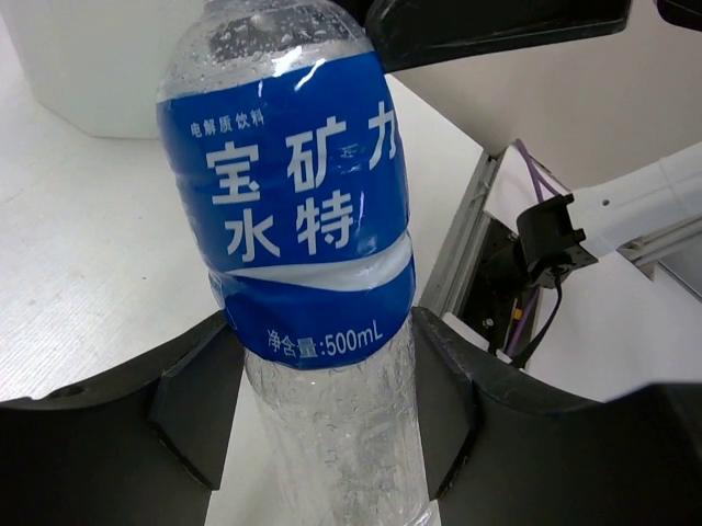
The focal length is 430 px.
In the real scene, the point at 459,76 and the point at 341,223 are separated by 28 inches, point to point.
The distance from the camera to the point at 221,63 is 3 inches.
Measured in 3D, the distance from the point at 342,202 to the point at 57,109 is 17 inches.
